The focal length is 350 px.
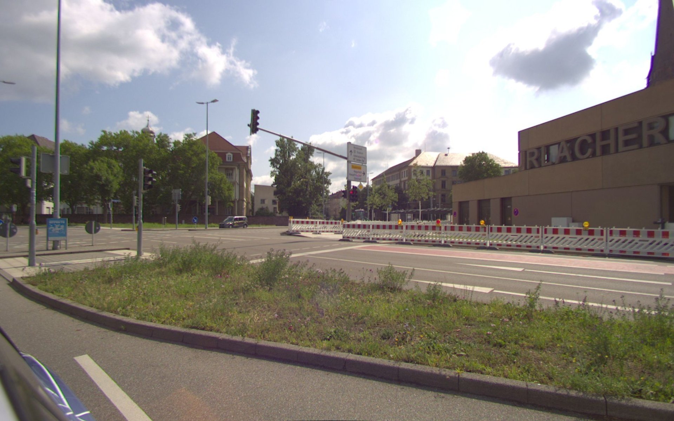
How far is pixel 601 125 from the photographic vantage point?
1942 centimetres

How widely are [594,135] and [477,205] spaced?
450 inches

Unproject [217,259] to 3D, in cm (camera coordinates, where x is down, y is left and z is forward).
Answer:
(114, 266, 812)

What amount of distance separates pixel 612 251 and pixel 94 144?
80.7 m

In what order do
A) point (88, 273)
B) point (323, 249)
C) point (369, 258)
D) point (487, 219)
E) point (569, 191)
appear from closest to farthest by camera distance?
point (88, 273) → point (369, 258) → point (323, 249) → point (569, 191) → point (487, 219)

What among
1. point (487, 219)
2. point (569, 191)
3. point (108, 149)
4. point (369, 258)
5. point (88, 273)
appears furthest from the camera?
point (108, 149)

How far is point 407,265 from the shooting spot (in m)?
10.4

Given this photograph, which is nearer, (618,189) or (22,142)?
(618,189)

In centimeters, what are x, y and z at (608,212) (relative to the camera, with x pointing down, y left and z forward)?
(18, -1498, 1898)

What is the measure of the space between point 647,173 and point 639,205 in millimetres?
1524

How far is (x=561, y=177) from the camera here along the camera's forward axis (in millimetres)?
22020

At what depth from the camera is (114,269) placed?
867 centimetres

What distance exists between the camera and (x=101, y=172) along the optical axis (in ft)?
173

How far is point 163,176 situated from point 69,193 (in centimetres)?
1731

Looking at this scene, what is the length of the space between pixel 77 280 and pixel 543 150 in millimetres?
25759

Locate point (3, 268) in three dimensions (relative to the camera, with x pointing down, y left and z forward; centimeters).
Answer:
(164, 933, 996)

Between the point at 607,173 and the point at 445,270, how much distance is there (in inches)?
618

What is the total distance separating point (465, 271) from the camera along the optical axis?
9.43 metres

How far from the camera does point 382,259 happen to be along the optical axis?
38.9 ft

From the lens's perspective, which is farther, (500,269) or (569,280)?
(500,269)

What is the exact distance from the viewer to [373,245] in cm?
1725

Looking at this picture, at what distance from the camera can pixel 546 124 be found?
23181mm

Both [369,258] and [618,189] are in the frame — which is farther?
[618,189]
